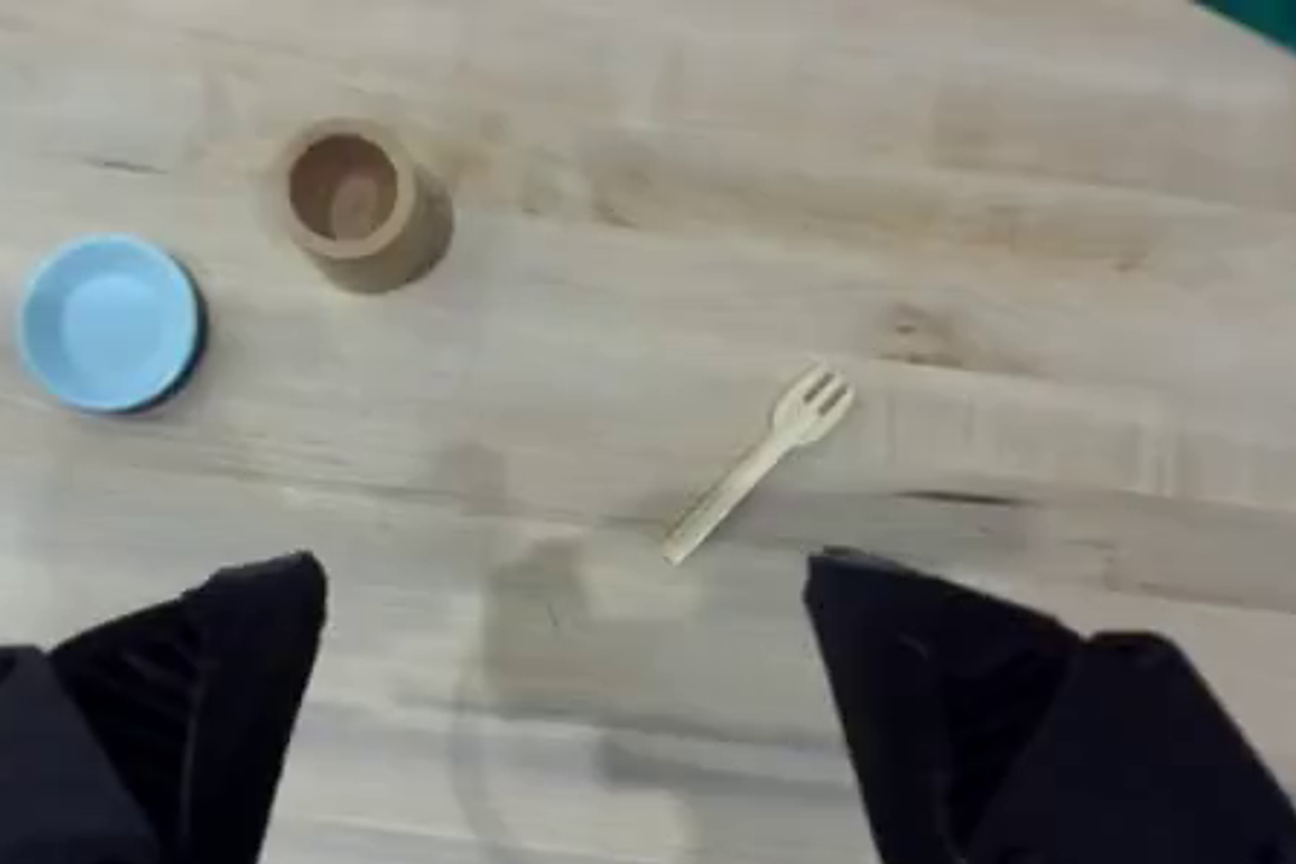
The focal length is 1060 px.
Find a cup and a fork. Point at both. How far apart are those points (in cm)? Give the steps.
Cup: at (349, 198), depth ≈ 45.2 cm
Fork: at (763, 468), depth ≈ 47.1 cm
Offset across the image ≈ 21.4 cm
Depth offset = 47.1 − 45.2 = 1.9 cm
Straight-line distance = √(offset across the image² + depth offset²) = √(21.4² + 1.9²) = 21.5 cm
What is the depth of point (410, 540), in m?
0.47
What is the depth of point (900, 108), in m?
0.48
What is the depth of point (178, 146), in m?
0.48
